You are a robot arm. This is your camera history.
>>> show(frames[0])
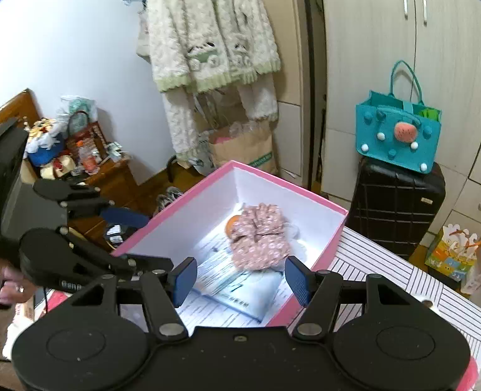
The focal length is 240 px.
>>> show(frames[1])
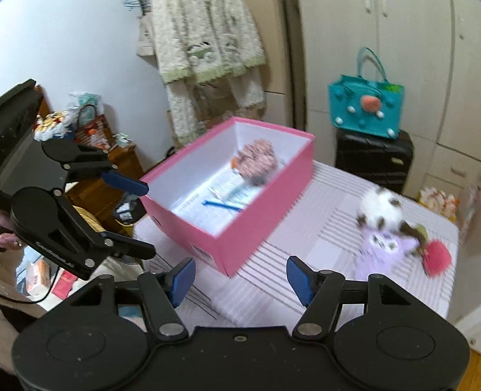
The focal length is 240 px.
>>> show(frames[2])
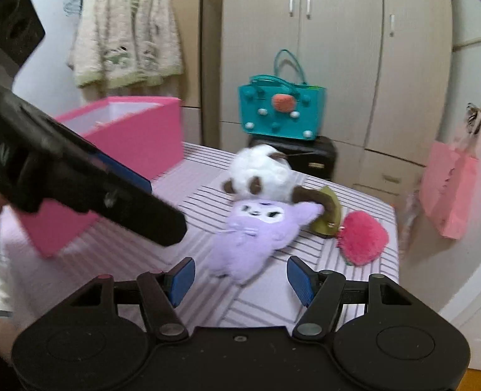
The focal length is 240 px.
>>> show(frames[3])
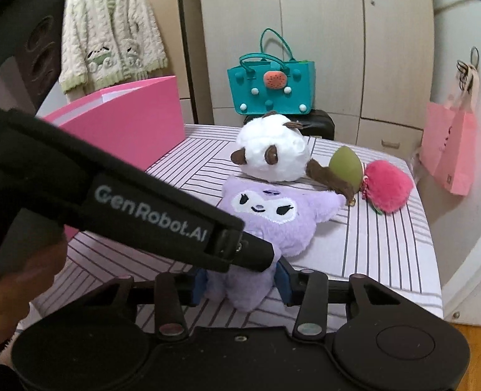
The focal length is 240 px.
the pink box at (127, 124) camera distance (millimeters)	242
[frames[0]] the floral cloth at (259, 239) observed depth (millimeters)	293
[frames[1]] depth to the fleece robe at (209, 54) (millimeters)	890
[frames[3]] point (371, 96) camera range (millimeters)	820
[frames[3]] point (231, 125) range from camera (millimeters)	1083
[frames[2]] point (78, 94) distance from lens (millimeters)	1157
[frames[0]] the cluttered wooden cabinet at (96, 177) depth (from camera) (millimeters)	892
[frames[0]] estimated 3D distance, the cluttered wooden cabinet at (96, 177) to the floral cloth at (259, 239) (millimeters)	902
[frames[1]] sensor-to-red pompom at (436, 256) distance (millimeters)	265
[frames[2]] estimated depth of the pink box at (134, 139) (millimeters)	270
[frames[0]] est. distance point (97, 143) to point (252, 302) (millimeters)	1013
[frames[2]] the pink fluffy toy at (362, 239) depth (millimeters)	202
